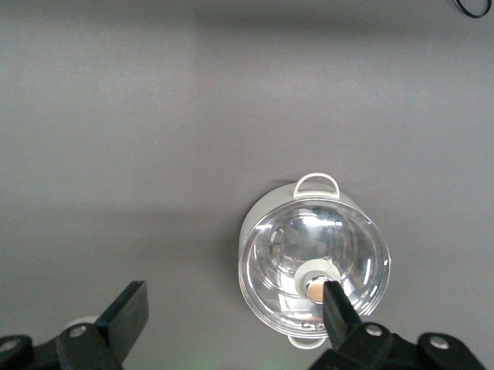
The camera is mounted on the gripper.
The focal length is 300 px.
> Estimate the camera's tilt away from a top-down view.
11 deg
